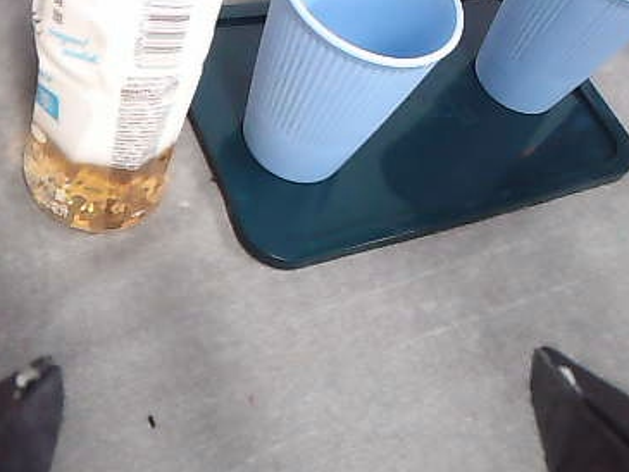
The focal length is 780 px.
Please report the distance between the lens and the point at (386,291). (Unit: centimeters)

39 centimetres.

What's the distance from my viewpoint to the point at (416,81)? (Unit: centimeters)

33 centimetres.

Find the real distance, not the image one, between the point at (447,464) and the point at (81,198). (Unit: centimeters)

20 centimetres.

